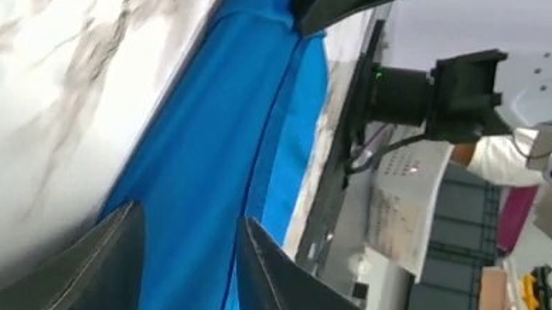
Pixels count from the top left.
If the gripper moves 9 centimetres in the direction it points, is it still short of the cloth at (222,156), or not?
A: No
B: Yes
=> A: No
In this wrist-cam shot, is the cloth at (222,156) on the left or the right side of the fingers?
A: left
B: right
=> B: right
